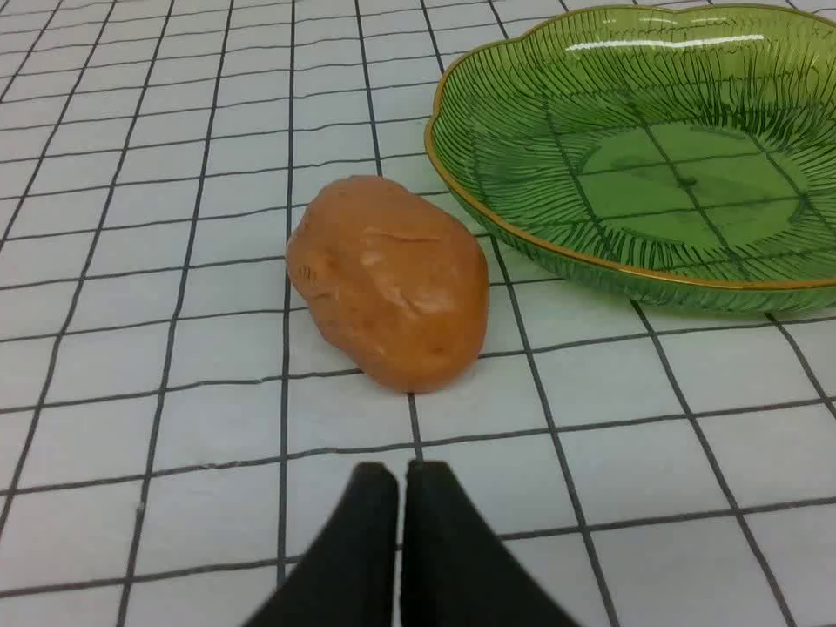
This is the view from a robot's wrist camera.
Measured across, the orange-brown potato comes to 83 millimeters.
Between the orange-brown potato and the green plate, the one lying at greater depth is the green plate.
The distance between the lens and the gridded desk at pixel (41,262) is 371 millimeters.
